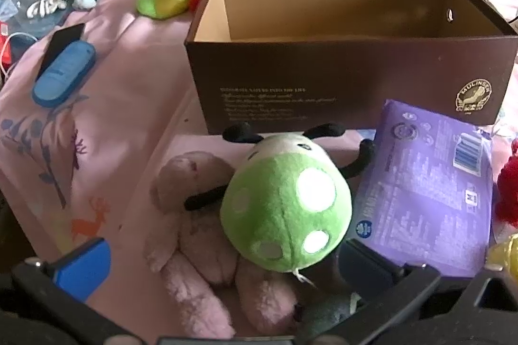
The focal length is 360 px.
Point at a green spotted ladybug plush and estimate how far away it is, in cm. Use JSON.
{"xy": [286, 199], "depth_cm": 17.5}
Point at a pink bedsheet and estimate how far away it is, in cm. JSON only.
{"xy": [75, 168], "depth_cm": 40.2}
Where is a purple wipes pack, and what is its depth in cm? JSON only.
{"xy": [423, 195], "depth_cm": 19.7}
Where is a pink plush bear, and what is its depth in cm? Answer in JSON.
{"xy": [189, 250], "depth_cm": 23.0}
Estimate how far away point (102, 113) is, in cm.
43.7
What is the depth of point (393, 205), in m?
0.196
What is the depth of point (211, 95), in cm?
32.0
